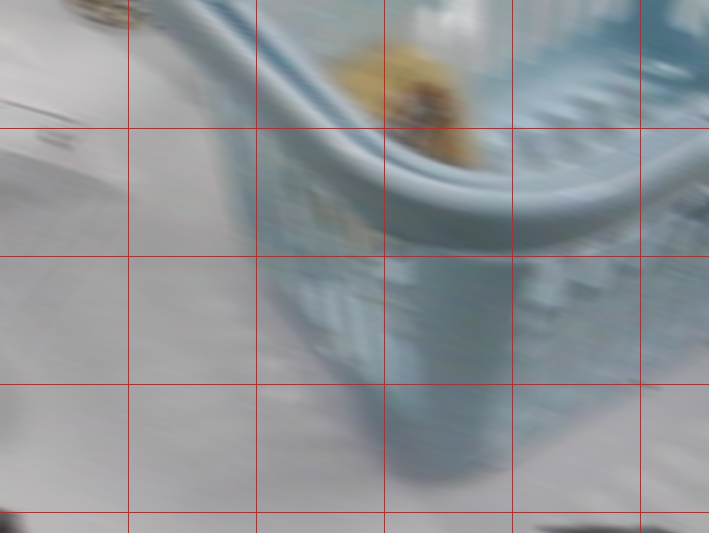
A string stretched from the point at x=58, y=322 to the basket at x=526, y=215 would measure 281mm.
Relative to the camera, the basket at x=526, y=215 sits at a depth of 302mm.
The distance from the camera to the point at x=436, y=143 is 508mm.
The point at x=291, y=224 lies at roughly 444mm from the camera.
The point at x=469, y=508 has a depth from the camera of 452mm.
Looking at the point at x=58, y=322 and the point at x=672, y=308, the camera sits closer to the point at x=672, y=308.
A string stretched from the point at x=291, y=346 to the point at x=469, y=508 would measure 108mm.
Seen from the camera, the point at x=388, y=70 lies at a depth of 502mm.
